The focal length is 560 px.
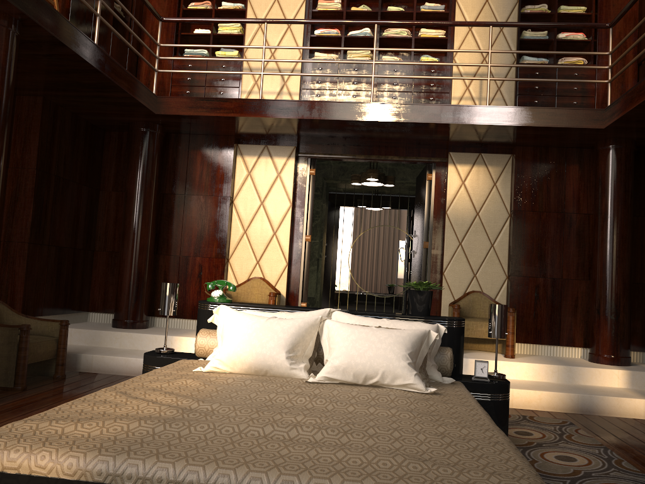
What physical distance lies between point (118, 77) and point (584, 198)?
4144mm

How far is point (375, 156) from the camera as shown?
5.57 meters

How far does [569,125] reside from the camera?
15.0 feet

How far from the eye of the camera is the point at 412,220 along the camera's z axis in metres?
7.29

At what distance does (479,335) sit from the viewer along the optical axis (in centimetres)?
480

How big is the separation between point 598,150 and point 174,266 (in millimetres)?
4056

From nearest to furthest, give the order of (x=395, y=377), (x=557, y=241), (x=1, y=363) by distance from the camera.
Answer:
(x=395, y=377), (x=1, y=363), (x=557, y=241)

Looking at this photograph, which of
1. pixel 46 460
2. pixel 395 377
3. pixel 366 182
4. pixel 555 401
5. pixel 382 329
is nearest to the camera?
pixel 46 460

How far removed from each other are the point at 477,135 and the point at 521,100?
0.82 m

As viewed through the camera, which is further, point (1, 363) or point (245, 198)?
point (245, 198)

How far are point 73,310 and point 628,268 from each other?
4979 mm

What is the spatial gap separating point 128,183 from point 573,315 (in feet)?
14.0

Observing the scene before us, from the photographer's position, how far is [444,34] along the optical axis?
225 inches

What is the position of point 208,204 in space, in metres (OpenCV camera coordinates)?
(-1.13, -0.37, 5.50)

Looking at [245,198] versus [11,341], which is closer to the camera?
[11,341]

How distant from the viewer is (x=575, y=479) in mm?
2510

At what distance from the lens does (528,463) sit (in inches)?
58.6

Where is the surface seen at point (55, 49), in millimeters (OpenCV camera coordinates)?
(-1725, -1242, 3604)

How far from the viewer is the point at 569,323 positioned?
5.07 metres

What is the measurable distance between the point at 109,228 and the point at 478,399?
412 cm

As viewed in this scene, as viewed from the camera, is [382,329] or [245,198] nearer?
[382,329]

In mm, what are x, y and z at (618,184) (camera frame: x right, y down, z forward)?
(2519, -486, 4758)

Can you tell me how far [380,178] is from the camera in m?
6.22
